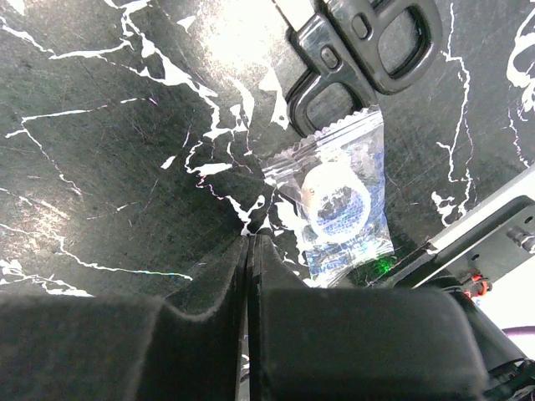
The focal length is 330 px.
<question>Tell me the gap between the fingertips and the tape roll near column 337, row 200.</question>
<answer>4.3 cm.</answer>
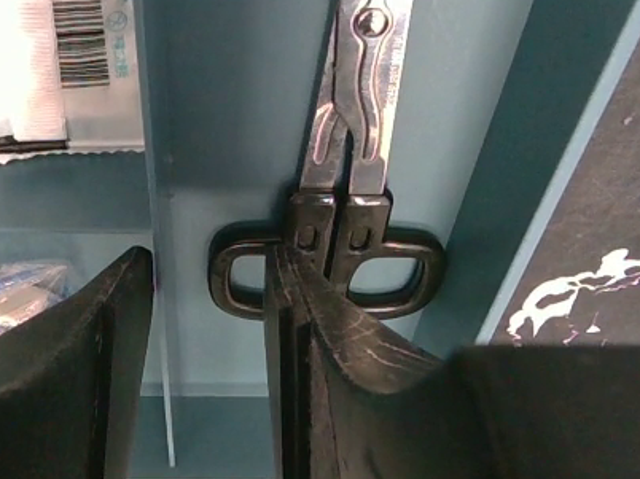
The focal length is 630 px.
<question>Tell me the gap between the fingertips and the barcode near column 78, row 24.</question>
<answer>6.1 cm.</answer>
